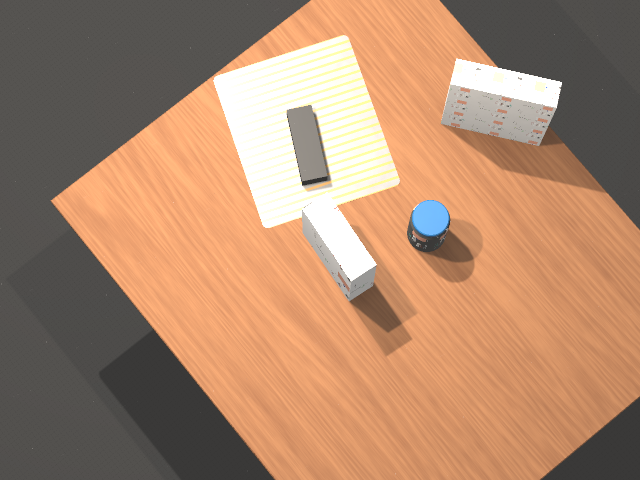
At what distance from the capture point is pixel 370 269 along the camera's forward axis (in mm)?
3521

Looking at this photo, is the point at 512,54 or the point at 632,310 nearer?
the point at 632,310

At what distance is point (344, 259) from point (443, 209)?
0.789ft

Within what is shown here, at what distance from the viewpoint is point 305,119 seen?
148.10 inches

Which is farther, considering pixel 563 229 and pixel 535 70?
pixel 535 70

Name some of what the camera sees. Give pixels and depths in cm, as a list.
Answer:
- block (306, 145): 375.0 cm

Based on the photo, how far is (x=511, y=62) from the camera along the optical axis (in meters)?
4.571

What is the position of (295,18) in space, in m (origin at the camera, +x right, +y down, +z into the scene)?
(-0.052, -0.469, 3.848)

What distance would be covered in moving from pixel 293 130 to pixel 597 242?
668mm

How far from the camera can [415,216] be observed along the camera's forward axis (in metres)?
3.607

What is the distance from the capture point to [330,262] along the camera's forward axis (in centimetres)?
362.2

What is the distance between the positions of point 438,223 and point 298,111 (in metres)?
0.398

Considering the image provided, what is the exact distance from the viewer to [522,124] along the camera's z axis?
3671 millimetres

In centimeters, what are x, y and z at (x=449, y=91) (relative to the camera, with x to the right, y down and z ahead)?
(25.5, -29.2, 357.3)

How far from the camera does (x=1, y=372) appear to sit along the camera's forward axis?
173.16 inches

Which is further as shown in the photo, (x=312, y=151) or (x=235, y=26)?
(x=235, y=26)

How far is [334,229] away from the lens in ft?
11.574

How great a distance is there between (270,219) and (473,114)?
470 millimetres
